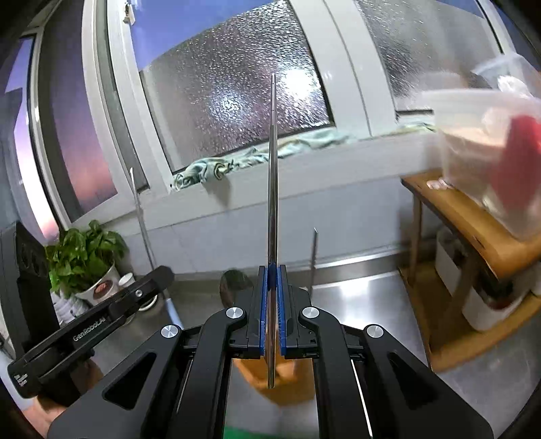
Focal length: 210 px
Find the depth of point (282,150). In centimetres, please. 31.1 cm
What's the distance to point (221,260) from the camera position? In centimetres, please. 43.4 cm
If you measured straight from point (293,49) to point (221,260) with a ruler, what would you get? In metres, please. 0.432 m
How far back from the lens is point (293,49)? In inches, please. 10.0 in
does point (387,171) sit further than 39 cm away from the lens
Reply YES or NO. NO
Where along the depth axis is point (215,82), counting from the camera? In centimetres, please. 30.1 cm
